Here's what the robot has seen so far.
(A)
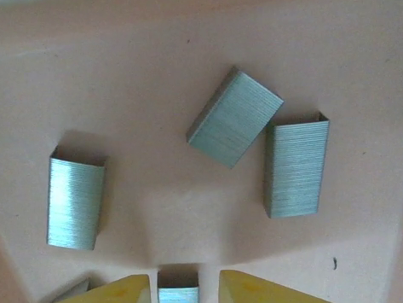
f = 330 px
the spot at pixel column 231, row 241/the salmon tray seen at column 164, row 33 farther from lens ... the spot at pixel column 231, row 241
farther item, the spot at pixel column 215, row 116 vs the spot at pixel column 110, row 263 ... the spot at pixel column 110, row 263
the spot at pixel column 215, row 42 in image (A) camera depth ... 6.9 cm
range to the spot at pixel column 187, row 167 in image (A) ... 8.2 cm
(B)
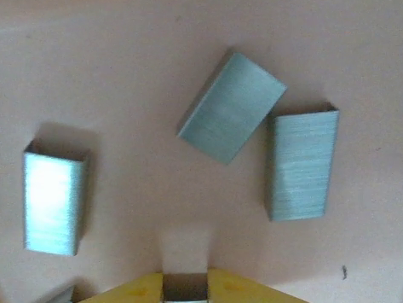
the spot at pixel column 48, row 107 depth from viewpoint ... 6.5 cm
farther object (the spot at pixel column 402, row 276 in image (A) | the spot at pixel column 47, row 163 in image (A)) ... the spot at pixel column 402, row 276 in image (A)
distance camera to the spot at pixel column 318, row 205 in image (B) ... 7.5 cm
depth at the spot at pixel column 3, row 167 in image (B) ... 7.1 cm
